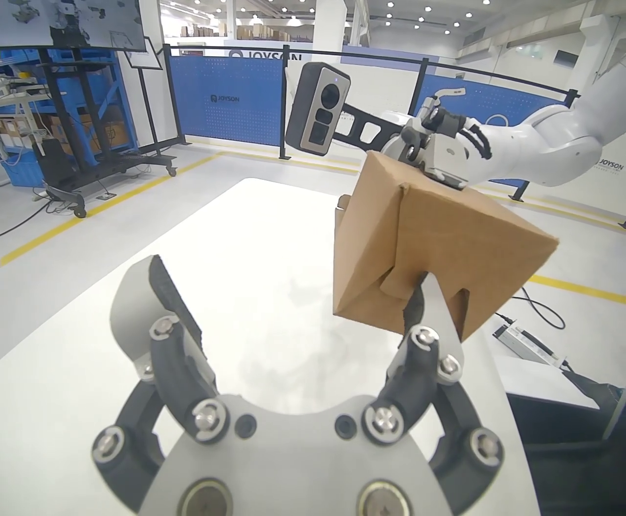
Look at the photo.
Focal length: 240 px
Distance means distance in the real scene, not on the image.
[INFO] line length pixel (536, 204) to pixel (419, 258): 381 centimetres
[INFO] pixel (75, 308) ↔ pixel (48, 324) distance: 3 centimetres
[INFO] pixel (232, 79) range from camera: 266 centimetres
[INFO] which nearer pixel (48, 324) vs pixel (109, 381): pixel (109, 381)
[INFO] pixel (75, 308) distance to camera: 30 centimetres
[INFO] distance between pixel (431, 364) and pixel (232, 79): 349 centimetres
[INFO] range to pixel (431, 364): 7 centimetres
